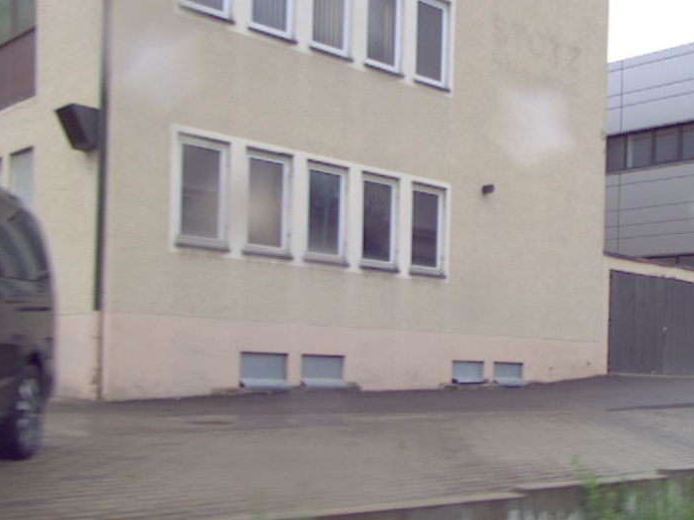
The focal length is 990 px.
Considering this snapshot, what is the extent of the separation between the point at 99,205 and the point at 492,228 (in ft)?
27.4

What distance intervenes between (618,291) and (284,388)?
32.5 ft

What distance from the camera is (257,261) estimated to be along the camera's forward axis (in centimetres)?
1585

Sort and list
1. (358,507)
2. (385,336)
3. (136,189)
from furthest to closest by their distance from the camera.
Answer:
1. (385,336)
2. (136,189)
3. (358,507)

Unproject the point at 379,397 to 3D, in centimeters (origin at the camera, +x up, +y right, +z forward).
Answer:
(-212, 52, 1564)

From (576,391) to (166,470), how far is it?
42.8 ft

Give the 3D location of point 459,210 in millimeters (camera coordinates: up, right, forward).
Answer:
(897, 2168, 19128)

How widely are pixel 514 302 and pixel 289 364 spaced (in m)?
5.88

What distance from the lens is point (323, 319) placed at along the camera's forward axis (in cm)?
1672

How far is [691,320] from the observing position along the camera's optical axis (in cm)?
2469

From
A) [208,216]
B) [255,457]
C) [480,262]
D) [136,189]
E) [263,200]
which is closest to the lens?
[255,457]

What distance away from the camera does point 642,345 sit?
23032 millimetres

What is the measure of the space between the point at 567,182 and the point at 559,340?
10.8ft

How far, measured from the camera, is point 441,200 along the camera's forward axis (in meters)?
19.0

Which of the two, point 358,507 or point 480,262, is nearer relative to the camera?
point 358,507

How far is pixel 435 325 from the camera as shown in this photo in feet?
60.7

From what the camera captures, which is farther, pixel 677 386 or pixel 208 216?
pixel 677 386

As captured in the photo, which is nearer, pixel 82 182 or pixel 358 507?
pixel 358 507

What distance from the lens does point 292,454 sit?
25.3ft

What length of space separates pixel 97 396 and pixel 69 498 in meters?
8.95

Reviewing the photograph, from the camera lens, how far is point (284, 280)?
53.2 feet

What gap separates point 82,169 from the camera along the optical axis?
1508 centimetres

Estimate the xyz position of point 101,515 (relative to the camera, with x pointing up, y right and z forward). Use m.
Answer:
(-1.22, -1.22, 4.84)
